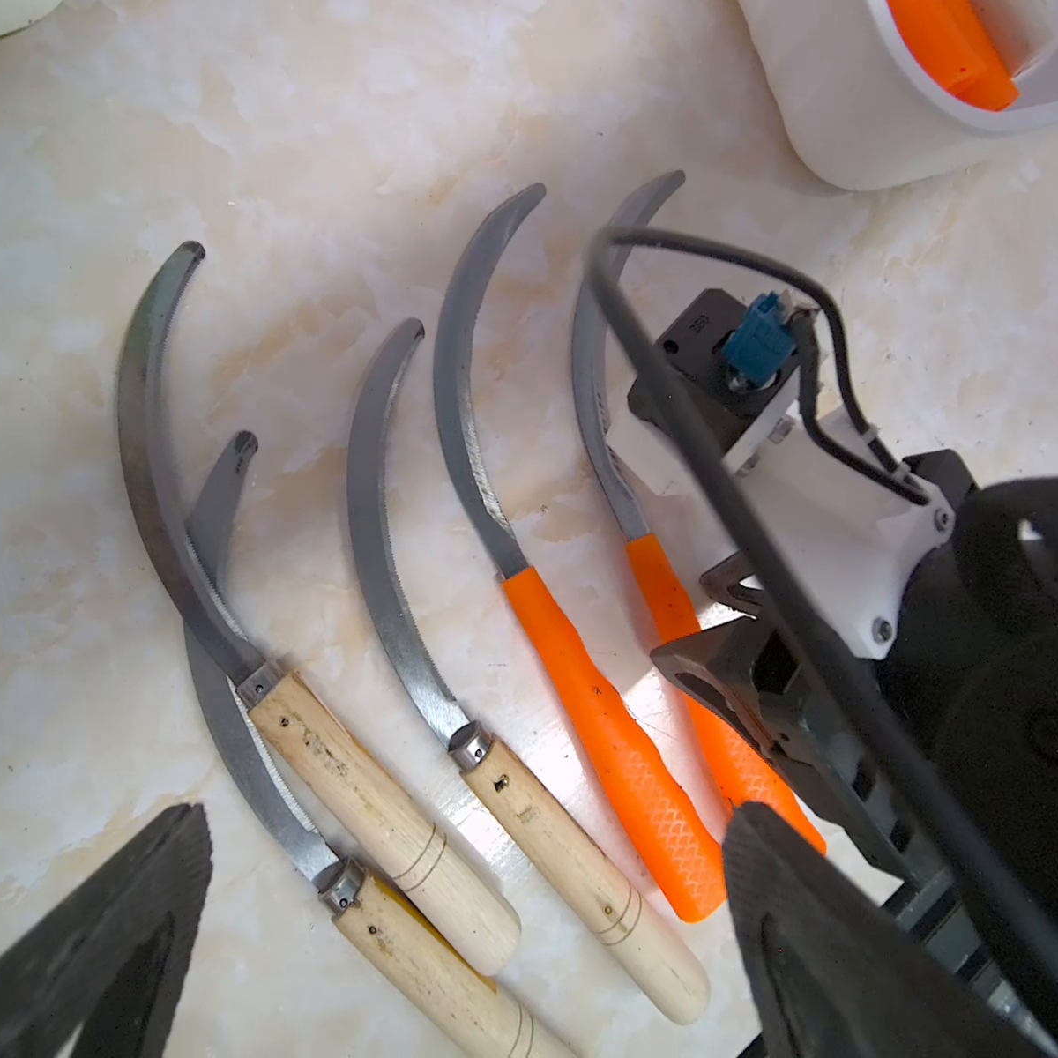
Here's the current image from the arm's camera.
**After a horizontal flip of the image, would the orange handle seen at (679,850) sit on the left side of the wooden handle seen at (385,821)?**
yes

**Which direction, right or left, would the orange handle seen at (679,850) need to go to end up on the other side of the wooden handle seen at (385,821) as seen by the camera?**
left

